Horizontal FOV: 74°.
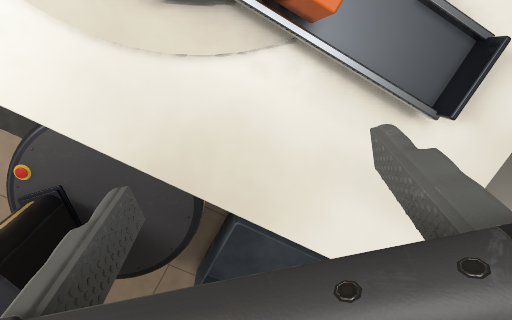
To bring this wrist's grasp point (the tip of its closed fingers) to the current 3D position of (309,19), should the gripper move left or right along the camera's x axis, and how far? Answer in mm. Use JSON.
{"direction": "right", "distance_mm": 44}

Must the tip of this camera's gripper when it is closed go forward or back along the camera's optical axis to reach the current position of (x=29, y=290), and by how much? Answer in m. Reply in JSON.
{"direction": "back", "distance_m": 0.052}

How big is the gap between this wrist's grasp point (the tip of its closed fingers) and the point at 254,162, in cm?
16.8

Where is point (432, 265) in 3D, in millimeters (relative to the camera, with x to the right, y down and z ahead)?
(30, 18, 58)

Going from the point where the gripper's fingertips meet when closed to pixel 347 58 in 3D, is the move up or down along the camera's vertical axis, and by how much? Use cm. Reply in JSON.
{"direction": "up", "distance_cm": 8.8}

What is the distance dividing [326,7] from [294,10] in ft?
0.180

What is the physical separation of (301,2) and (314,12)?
0.012 m

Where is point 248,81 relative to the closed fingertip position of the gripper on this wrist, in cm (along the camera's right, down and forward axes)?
(-0.4, -7.7, 14.6)

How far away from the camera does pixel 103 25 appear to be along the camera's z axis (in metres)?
0.276

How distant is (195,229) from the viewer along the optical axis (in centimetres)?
110.0

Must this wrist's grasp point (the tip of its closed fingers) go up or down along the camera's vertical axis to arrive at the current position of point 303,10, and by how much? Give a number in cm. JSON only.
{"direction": "up", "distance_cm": 11.5}

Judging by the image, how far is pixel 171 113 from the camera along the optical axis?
1.001 feet

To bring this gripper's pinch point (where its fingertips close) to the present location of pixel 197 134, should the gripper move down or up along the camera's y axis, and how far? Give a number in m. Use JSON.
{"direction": "up", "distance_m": 0.031}

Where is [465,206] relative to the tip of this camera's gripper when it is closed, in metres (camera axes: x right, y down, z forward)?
(0.056, 0.004, -0.069)

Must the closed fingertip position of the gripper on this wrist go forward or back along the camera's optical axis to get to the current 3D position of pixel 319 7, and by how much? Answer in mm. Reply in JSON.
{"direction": "forward", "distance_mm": 59}

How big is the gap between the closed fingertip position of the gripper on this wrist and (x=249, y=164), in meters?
0.168

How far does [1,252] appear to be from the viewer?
0.743 metres

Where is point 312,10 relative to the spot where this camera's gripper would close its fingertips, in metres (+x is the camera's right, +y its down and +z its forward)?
(0.041, -0.109, 0.075)

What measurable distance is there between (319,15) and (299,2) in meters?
0.016

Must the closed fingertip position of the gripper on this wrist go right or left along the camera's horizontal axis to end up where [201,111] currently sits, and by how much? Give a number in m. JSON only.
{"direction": "left", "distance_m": 0.046}
